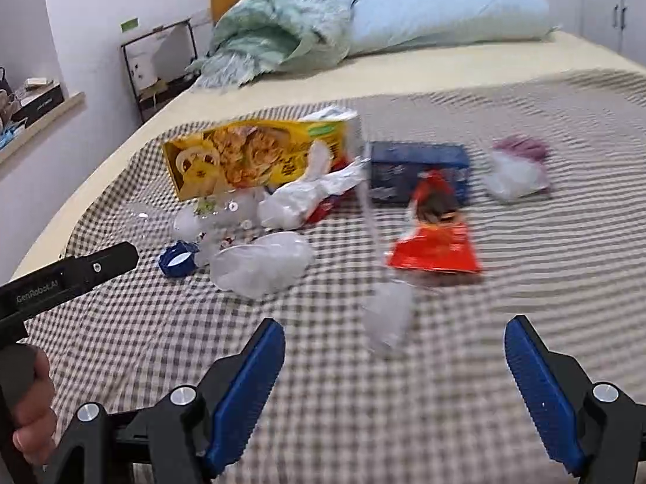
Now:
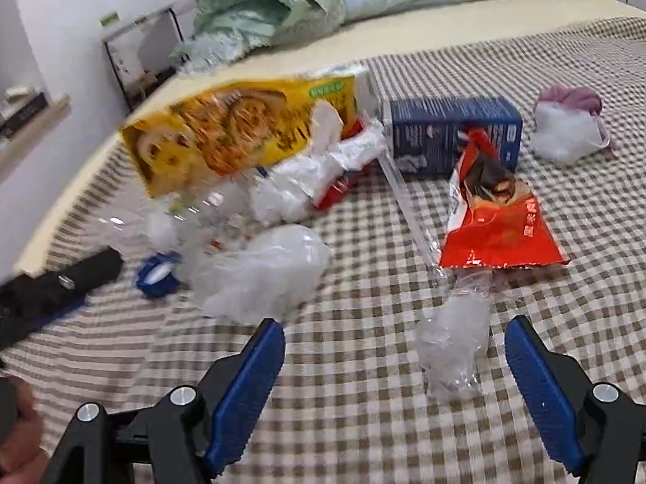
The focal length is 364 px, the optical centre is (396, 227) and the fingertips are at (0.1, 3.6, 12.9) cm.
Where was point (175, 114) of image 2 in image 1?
[206, 139]
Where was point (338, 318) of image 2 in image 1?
[314, 297]
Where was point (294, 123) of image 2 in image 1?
[295, 154]
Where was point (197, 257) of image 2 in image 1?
[212, 249]
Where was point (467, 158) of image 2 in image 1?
[422, 192]
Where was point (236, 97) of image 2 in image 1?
[254, 130]
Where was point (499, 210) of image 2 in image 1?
[436, 231]
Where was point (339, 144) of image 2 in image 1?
[328, 175]
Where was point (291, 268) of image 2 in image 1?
[284, 259]
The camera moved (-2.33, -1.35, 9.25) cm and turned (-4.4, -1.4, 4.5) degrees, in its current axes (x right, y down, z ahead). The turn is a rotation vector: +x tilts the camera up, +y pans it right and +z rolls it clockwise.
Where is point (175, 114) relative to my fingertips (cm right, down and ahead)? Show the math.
Match in image 1: (206, 139)
Lens distortion: too large to triangulate
Estimated depth ≈ 23.5 cm
Right of the camera ≈ -17.2 cm
Down from the camera ≈ -8.8 cm
From the fingertips = (right, down, depth) - fingertips = (-17.2, -8.8, 23.5) - (0.1, 3.6, 12.9) = (-17.3, -12.4, 10.6) cm
Would closing now pinch that exact spot? no
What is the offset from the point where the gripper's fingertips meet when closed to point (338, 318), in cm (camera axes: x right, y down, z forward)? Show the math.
Match in image 1: (314, 297)
Lens distortion: small
Corrected for the turn = (314, 297) rotated by (4.4, 1.4, -4.5) degrees = (329, 274)
Disparity in y = 274 - 318 = -44 px
Pixels from centre = 274 - 227 = 47 px
Depth = (focal length · move down - pixels from centre · move ahead) / disparity = (364 · (-1.35) - 47 · 9.25) / (-44) = (-491.4 - 434.75) / (-44) = -926.15 / (-44) = 21.0 cm
Right of the camera ≈ -3.5 cm
Down from the camera ≈ 5.4 cm
From the fingertips = (right, down, depth) - fingertips = (-3.5, 5.4, 21.0) - (0.1, 3.6, 12.9) = (-3.6, 1.8, 8.1) cm
Would closing now pinch that exact spot? no
